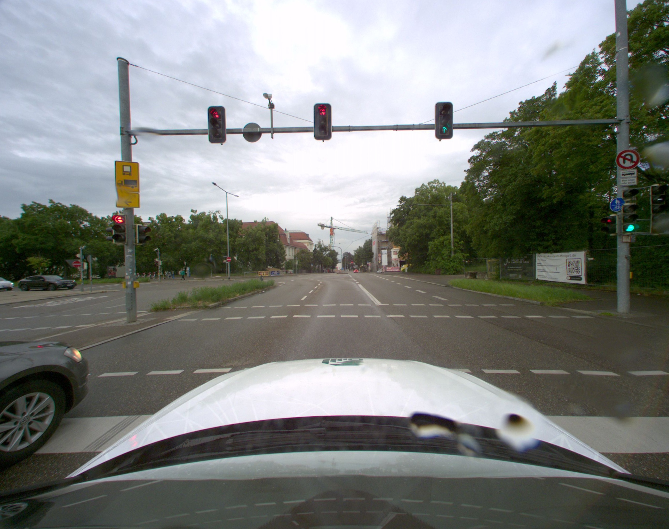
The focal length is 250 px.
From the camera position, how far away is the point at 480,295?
1265 centimetres

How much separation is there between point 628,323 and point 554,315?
148cm

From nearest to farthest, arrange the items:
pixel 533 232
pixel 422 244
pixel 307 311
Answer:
pixel 307 311 → pixel 533 232 → pixel 422 244

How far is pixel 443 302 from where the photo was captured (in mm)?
10440

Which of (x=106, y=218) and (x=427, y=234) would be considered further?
(x=106, y=218)

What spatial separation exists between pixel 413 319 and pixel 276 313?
165 inches

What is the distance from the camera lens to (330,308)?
353 inches

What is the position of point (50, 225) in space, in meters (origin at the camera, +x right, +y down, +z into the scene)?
(-45.59, -5.90, 39.54)

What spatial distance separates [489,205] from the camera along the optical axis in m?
18.5

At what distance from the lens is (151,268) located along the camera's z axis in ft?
190

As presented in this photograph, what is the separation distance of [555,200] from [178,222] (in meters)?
58.2

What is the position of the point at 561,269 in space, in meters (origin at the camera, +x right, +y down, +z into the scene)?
(13.20, 0.37, 14.86)

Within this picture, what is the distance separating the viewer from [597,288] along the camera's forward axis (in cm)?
1248

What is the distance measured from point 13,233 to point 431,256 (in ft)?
216

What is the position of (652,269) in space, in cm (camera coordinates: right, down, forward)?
(1333, 28, 1065)

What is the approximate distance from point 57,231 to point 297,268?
143ft

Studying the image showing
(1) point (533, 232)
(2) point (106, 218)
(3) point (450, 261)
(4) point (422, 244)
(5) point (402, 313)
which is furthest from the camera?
(2) point (106, 218)

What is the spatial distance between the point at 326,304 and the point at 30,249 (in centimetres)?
6833

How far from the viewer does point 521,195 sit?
17.3 m

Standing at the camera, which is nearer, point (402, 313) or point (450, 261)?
point (402, 313)

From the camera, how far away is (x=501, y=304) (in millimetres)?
9714

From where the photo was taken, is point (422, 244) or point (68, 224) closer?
point (422, 244)

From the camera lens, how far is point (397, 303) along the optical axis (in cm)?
984
